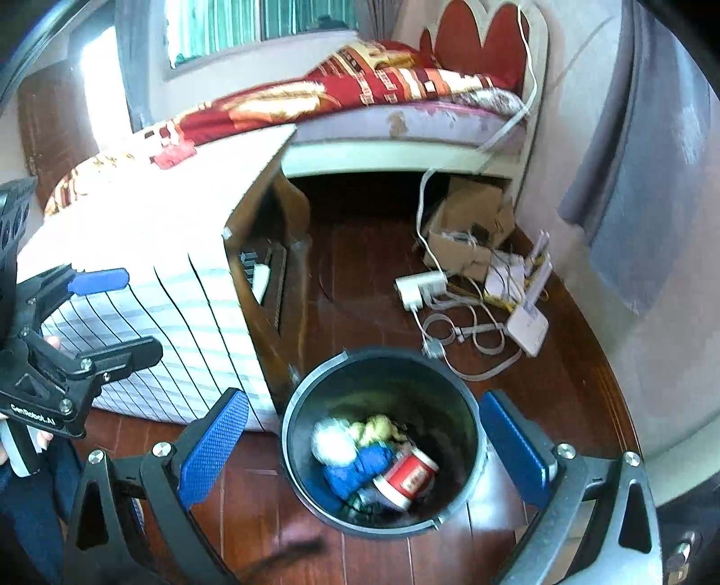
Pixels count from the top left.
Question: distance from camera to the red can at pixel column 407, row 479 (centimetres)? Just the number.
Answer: 32.6

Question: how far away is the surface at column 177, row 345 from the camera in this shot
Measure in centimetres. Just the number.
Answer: 30.3

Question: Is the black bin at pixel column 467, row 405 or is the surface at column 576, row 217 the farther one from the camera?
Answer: surface at column 576, row 217

